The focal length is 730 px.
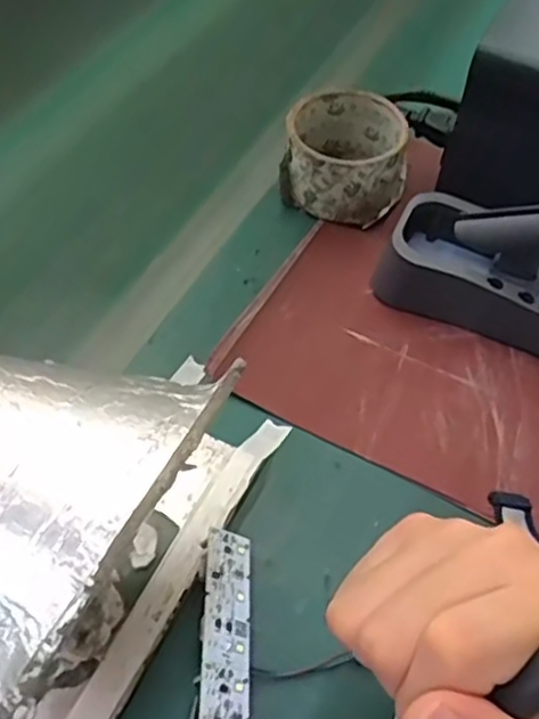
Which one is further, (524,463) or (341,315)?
(341,315)

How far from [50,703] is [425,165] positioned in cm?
41.6

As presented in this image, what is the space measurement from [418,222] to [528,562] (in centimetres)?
31.0

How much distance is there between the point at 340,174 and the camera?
0.477 meters

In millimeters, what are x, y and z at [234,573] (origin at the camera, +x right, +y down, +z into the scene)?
(-17, 101, 346)

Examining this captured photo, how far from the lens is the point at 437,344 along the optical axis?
0.452m

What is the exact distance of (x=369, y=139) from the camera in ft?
1.778

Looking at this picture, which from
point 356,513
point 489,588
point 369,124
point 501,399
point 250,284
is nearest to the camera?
point 489,588

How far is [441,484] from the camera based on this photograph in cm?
39.3

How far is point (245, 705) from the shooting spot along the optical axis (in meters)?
0.307

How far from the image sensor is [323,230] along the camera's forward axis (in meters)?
0.500

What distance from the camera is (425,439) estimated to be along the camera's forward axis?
1.350 ft

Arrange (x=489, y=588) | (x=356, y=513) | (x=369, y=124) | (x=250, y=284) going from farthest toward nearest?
(x=369, y=124), (x=250, y=284), (x=356, y=513), (x=489, y=588)

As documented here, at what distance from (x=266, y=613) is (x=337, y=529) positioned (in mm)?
61

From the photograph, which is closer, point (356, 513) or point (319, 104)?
point (356, 513)

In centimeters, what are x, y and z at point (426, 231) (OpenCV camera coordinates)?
(10.8, -8.7, 49.3)

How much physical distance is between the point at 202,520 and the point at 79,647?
0.082 m

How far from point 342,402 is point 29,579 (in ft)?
0.795

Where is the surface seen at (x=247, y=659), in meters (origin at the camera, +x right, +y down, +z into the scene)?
(-0.009, 0.132, 0.322)

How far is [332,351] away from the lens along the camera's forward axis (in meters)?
0.445

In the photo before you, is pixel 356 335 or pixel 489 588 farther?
pixel 356 335

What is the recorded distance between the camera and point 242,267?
47.9 cm

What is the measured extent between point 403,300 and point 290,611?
8.26 inches
